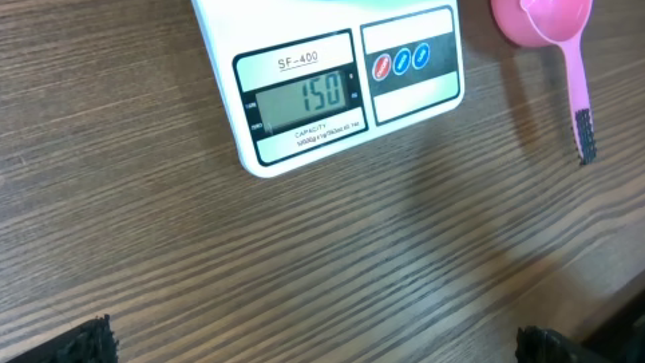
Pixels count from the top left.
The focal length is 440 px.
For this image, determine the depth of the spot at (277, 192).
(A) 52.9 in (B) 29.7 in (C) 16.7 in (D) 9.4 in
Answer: D
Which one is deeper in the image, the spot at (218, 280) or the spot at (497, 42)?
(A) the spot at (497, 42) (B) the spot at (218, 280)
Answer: A
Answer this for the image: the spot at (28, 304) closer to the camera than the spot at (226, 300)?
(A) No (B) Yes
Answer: B
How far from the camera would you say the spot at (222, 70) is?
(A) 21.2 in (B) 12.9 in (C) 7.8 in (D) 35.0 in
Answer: C
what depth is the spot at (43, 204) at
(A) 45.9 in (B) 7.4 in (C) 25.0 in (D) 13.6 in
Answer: B
